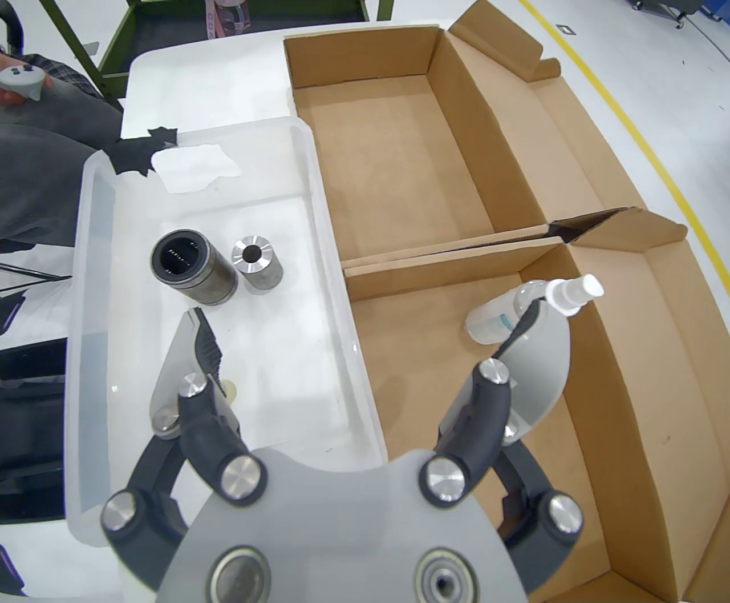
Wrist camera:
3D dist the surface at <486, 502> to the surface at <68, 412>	33.4 centimeters
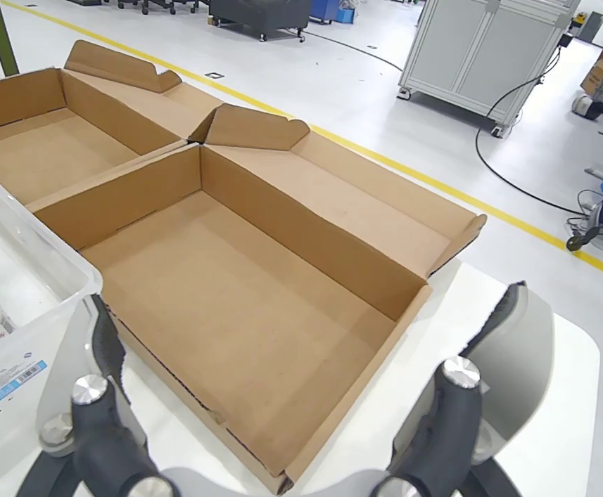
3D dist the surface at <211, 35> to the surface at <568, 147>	335.7 centimeters
